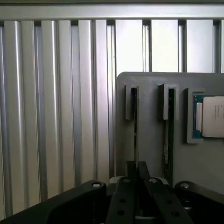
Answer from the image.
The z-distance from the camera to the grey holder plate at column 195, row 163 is 19.7 centimeters.
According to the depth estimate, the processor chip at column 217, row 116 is 18.2 centimeters from the camera.
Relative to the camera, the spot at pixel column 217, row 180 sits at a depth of 19.7 centimeters.
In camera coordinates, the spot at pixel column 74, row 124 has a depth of 20.9 centimeters.
